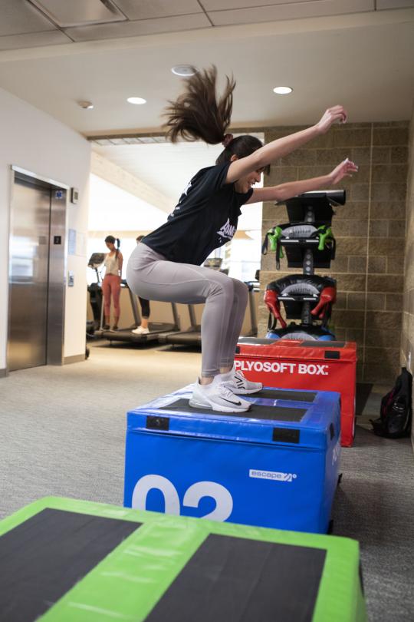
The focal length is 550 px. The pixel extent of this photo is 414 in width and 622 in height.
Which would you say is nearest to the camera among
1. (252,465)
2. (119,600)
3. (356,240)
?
(119,600)

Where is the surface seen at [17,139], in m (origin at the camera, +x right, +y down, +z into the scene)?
(-1.98, -1.78, 5.75)

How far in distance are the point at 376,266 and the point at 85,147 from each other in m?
3.92

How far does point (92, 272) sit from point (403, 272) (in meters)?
14.2

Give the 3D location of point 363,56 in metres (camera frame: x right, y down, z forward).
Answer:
(1.30, -2.11, 4.59)

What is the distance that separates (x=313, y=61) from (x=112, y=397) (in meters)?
3.32

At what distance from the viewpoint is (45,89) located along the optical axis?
5.51 meters

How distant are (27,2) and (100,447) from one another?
317 centimetres

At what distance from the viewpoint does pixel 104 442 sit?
10.4ft

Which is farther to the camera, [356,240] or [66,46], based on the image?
[356,240]

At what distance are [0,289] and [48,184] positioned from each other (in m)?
1.55

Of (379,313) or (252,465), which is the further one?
(379,313)

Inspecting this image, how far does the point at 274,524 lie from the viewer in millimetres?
1757

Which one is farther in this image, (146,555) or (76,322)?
(76,322)

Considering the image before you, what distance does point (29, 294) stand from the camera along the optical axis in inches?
247

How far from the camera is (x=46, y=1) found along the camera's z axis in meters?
3.96

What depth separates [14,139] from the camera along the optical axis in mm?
5695

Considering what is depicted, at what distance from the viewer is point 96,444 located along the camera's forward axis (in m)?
3.10

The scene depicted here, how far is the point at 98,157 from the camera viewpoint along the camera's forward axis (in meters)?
8.88

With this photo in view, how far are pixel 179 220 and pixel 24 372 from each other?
14.5 ft

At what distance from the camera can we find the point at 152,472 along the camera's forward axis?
1862mm

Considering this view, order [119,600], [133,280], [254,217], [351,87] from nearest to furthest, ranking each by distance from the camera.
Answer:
[119,600] → [133,280] → [351,87] → [254,217]

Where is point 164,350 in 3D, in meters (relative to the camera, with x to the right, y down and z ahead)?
(-0.68, 0.63, 8.79)
